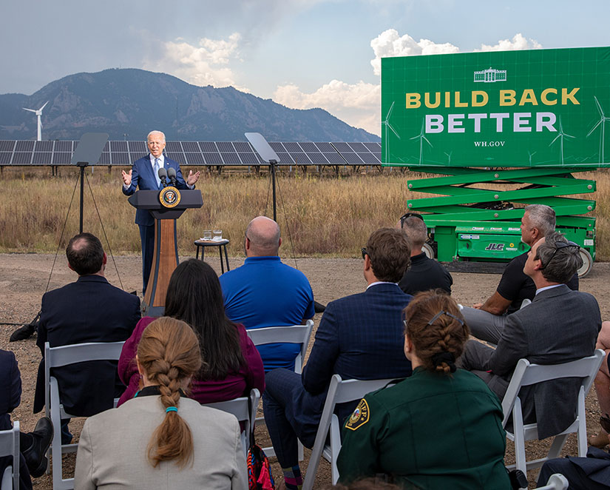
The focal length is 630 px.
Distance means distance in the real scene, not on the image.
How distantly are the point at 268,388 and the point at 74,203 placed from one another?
1221 cm

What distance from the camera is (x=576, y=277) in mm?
3975

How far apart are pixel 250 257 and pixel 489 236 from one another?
247 inches

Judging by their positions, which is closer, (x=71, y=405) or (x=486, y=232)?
(x=71, y=405)

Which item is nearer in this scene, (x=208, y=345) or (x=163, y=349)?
(x=163, y=349)

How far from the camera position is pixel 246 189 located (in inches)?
628

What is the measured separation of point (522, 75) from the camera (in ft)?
30.0

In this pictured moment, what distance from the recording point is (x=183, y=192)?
230 inches

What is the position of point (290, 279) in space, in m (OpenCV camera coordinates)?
(-0.08, 0.19, 3.55)

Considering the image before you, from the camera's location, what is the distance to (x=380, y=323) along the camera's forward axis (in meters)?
2.67

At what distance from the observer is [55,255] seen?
10062 mm

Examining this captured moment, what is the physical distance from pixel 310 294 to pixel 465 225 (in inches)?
242

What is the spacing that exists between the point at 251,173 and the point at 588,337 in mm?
24266

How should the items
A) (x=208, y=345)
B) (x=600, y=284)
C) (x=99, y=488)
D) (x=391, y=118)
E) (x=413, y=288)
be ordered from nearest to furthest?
(x=99, y=488) < (x=208, y=345) < (x=413, y=288) < (x=600, y=284) < (x=391, y=118)

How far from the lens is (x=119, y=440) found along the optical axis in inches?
69.4

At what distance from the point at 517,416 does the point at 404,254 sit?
3.04 ft

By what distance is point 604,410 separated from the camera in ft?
12.0

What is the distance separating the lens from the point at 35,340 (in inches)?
230

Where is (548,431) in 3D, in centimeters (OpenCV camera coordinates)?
(116, 89, 301)

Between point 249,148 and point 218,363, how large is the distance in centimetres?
2880

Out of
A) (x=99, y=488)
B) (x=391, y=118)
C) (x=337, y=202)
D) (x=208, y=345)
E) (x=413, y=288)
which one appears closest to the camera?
(x=99, y=488)

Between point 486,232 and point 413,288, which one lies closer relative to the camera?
point 413,288

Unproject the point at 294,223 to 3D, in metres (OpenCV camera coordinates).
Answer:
(-0.20, -0.41, 12.45)
